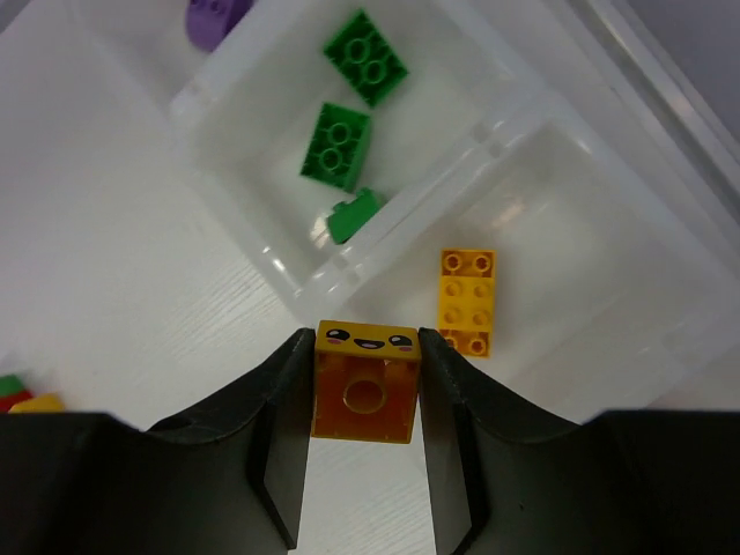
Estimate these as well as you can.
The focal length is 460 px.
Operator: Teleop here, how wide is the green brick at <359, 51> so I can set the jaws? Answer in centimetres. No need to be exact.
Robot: 3
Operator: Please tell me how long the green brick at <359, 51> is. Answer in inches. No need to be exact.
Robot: 2
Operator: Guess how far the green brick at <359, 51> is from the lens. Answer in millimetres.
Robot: 257
